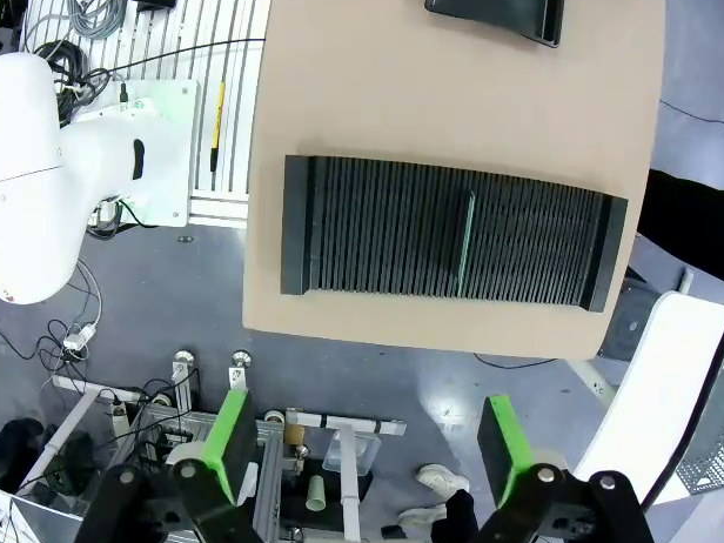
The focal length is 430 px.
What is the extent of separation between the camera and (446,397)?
1714 millimetres

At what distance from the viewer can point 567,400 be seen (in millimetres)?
1771

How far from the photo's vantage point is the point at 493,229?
55.5 cm

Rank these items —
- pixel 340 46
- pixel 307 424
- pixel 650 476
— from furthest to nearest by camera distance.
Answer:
pixel 307 424 > pixel 650 476 > pixel 340 46

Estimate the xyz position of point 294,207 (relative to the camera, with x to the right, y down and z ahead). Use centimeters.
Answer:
(-8.2, -7.8, 50.5)

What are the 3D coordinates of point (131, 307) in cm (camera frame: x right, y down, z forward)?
(-91.3, 13.6, 148.9)

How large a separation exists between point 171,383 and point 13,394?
104.1 cm

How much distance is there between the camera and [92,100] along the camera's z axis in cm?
56.9

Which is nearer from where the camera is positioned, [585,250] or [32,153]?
[32,153]

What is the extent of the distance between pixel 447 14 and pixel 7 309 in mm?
2077

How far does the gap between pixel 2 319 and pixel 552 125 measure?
2.225m

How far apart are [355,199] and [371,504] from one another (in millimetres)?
1871

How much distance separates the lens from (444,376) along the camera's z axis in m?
1.678

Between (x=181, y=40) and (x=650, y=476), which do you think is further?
(x=650, y=476)

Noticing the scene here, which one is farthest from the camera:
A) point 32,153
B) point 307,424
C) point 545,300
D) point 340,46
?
point 307,424

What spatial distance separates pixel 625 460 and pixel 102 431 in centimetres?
212.1

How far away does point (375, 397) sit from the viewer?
5.531 ft

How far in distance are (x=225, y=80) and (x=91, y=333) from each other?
4.517 ft

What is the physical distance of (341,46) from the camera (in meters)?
0.487

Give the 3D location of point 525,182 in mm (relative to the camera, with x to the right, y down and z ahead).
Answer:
(223, -122, 537)

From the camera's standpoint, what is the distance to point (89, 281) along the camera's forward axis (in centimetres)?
144.5

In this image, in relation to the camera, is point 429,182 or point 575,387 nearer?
point 429,182

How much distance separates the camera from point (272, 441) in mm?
1530
